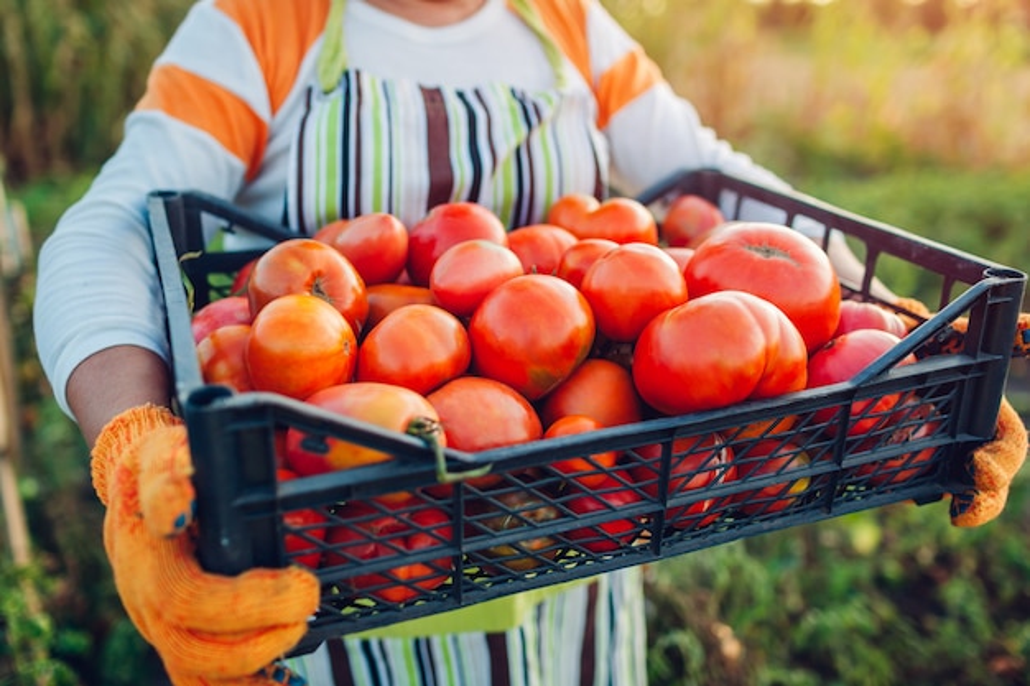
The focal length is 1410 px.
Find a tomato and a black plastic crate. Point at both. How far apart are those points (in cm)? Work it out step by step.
Tomato: pixel (718, 354), depth ≈ 85.2 cm
Black plastic crate: pixel (525, 474), depth ≈ 84.2 cm
Difference in the image plane ≈ 13.6 cm
Depth difference = 85.2 - 84.2 = 1.0 cm
Straight-line distance = sqrt(difference in the image plane^2 + depth difference^2) = sqrt(13.6^2 + 1.0^2) = 13.6 cm
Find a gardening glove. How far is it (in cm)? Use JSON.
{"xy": [1006, 435], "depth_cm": 95.3}
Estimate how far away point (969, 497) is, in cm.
94.5
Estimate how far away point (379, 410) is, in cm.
82.0
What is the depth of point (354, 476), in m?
0.775
